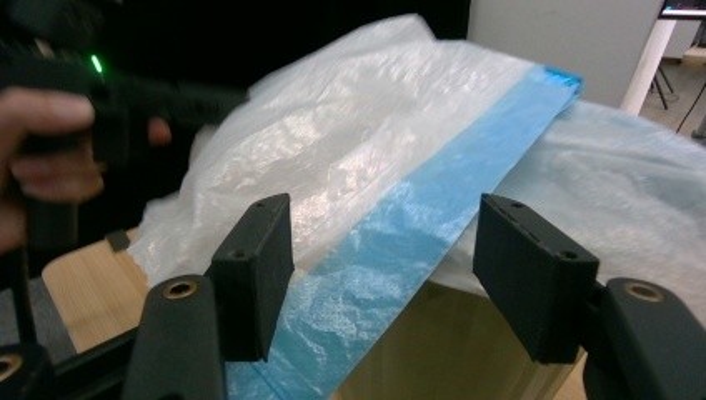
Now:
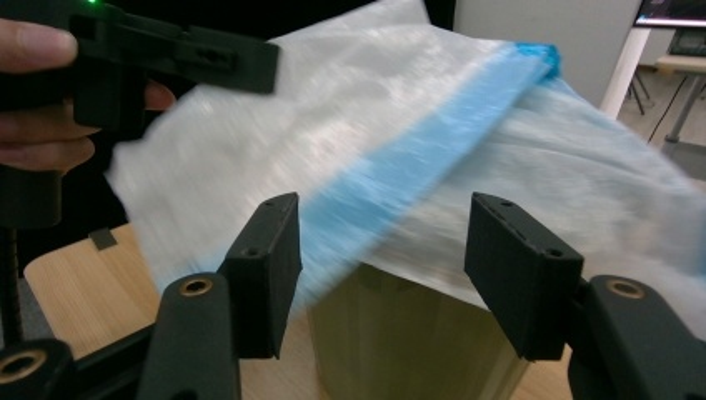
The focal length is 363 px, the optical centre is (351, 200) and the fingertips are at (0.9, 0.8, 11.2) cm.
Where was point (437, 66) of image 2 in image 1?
[461, 83]
